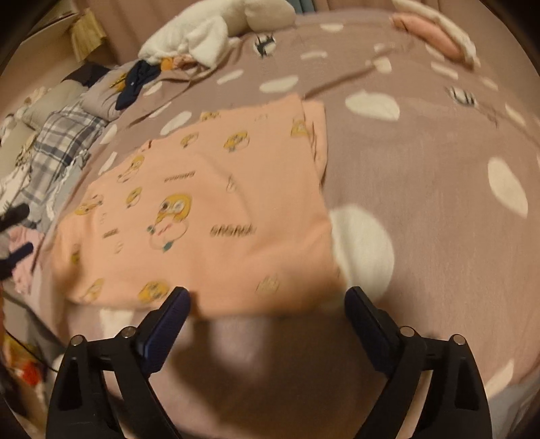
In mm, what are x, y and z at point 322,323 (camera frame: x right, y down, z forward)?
(29, 50, 103)

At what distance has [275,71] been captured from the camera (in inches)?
12.16

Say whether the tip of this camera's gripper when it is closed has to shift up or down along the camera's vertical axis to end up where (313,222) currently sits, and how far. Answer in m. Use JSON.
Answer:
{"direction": "up", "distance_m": 0.042}

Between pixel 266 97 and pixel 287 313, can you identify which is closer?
pixel 287 313

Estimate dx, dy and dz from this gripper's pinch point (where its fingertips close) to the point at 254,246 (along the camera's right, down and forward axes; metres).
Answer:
(-0.010, -0.027, 0.002)

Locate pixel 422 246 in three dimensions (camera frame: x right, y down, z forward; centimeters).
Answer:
(9.5, 0.9, 10.4)

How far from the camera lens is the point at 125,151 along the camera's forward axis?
0.322m

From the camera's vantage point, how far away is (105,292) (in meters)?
0.136

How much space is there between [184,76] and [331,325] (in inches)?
26.34

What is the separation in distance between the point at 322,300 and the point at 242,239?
6.3 cm

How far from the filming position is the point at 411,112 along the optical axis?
0.163 m

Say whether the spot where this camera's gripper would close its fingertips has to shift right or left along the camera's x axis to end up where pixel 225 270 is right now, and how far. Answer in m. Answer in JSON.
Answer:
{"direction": "left", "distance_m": 0.029}

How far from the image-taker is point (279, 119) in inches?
6.47

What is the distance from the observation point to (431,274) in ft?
0.311

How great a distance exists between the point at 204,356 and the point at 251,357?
3.1 cm

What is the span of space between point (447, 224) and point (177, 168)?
0.752 ft

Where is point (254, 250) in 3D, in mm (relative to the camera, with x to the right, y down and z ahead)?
(-10, 12, 131)

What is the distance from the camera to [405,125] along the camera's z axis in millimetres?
156

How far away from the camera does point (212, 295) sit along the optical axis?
12.1 cm

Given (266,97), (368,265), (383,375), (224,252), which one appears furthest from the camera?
(266,97)

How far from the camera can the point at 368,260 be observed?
0.112 metres

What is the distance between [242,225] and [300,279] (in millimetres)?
53

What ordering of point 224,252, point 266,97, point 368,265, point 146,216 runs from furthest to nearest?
point 266,97, point 146,216, point 224,252, point 368,265

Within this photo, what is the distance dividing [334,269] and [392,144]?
0.415ft

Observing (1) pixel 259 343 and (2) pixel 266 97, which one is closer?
(1) pixel 259 343

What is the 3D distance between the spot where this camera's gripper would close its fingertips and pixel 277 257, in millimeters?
22

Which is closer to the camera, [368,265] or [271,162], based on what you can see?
[368,265]
